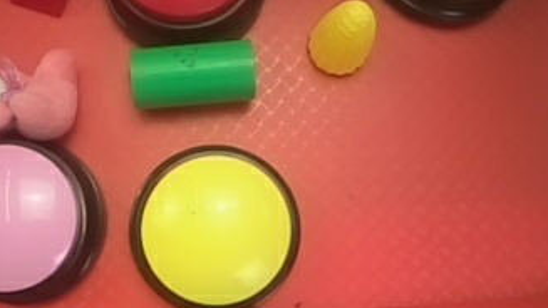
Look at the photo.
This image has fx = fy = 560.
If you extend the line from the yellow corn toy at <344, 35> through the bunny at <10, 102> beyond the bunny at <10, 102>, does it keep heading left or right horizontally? Left
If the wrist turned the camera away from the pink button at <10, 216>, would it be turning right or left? Right
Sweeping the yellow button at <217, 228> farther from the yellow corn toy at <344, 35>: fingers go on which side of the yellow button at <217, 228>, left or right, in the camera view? Right
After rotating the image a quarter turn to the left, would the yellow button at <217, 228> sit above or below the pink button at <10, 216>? Above
